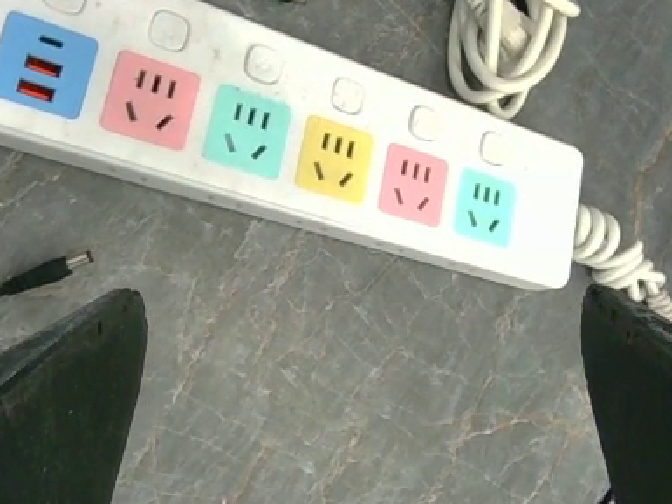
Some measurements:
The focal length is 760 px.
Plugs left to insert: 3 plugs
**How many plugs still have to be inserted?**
There are 3 plugs left to insert.

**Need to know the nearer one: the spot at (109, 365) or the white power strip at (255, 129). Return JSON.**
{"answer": "spot at (109, 365)"}

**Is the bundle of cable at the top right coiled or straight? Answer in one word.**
Coiled

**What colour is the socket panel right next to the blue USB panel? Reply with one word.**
Pink

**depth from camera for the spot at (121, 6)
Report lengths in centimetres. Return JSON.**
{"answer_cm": 30.0}

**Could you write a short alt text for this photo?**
A white power strip with pastel-coloured socket panels lies on a grey marbled surface between two dark gripper fingers.

